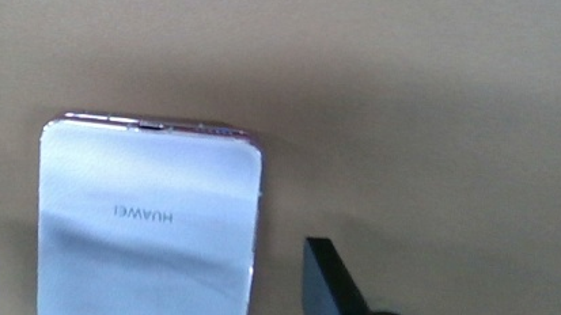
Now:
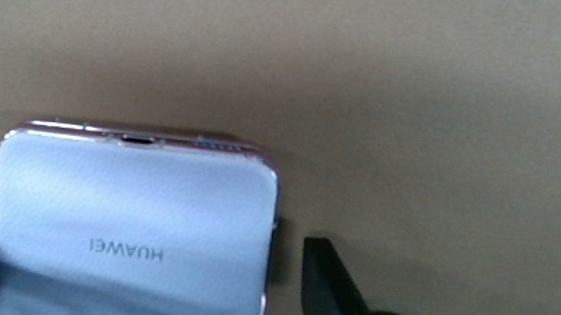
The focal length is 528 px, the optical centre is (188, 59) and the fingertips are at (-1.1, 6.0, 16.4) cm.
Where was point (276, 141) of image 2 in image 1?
[277, 132]
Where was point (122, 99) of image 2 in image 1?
[138, 95]
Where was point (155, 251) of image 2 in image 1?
[166, 215]
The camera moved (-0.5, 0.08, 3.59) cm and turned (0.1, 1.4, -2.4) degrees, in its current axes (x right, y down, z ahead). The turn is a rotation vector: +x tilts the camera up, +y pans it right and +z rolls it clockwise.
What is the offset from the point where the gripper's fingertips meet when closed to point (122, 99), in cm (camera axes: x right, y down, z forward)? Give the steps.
Match in image 1: (138, 95)
Lens distortion: small
Corrected for the turn = (138, 95) rotated by (-0.1, -1.4, 2.4) degrees = (123, 94)
Parallax in y = 94 - 99 = -5 px, too small to triangulate
Depth by eye ~ 14.9 cm
Right of the camera = (x - centre x) * depth / focal length = (122 - 188) * 14.9 / 528 = -1.9 cm
Down from the camera = (y - centre y) * depth / focal length = (99 - 59) * 14.9 / 528 = 1.1 cm
From the fingertips = (right, down, depth) - fingertips = (-1.9, 1.1, 14.9) - (-1.1, 6.0, 16.4) = (-0.8, -4.9, -1.5) cm
Would the fingertips close on that exact spot? no
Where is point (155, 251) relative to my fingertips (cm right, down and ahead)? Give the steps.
Match in image 1: (166, 215)
Lens distortion: small
Corrected for the turn = (166, 215) rotated by (-0.1, -1.4, 2.4) degrees = (146, 215)
Parallax in y = 215 - 251 = -36 px
Pixels from centre = 215 - 59 = 156 px
Depth = (focal length * move down - pixels from centre * move ahead) / parallax = (528 * 0.08 - 156 * 3.59) / (-36) = (42.24 - 560.04) / (-36) = -517.8 / (-36) = 14.4 cm
Right of the camera = (x - centre x) * depth / focal length = (155 - 188) * 14.4 / 528 = -0.9 cm
Down from the camera = (y - centre y) * depth / focal length = (251 - 59) * 14.4 / 528 = 5.2 cm
From the fingertips = (right, down, depth) - fingertips = (-0.9, 5.2, 14.4) - (-1.1, 6.0, 16.4) = (0.2, -0.8, -2.0) cm
Would the fingertips close on that exact spot? yes
